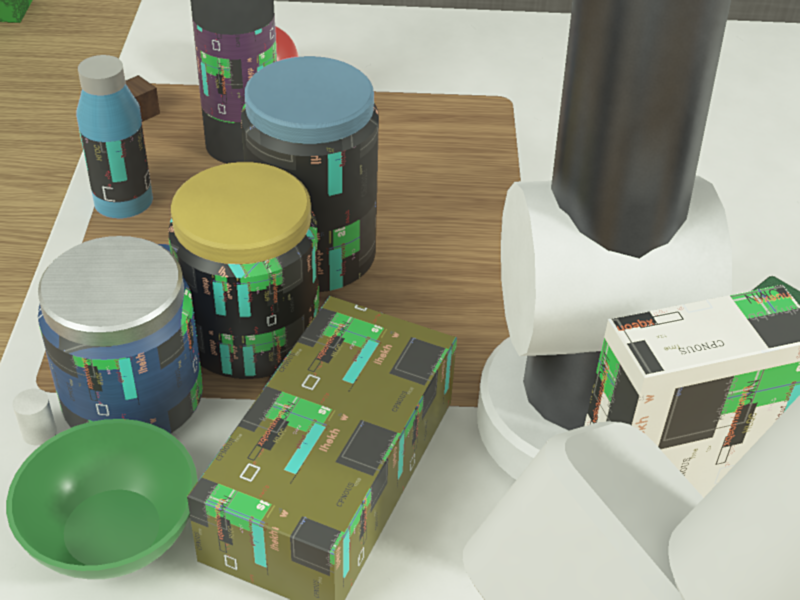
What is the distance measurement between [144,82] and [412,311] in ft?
1.049

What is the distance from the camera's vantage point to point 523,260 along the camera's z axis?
0.585 meters

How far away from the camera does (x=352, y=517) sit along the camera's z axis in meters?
0.571

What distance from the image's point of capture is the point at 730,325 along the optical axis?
0.505m

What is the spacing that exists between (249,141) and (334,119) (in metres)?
0.060

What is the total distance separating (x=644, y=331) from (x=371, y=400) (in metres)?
0.183

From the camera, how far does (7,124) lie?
6.636ft

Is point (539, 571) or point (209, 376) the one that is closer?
point (539, 571)

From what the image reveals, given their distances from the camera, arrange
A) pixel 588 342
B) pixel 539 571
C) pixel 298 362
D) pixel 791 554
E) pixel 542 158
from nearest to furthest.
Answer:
1. pixel 791 554
2. pixel 539 571
3. pixel 588 342
4. pixel 298 362
5. pixel 542 158

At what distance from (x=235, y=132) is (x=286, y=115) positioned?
18.1 centimetres

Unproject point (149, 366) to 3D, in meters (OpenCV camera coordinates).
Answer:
(-0.140, 0.037, 0.631)

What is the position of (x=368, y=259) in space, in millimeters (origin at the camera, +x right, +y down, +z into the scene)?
(-22, -28, 782)

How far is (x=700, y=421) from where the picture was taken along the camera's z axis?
0.517 m

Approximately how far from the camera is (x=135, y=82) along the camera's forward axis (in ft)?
3.005

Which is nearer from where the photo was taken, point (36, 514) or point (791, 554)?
point (791, 554)

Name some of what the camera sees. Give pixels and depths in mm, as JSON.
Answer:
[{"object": "jar", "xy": [322, 151], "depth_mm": 693}]

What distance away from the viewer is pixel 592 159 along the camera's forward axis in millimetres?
538

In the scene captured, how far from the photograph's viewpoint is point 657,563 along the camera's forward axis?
0.337 meters
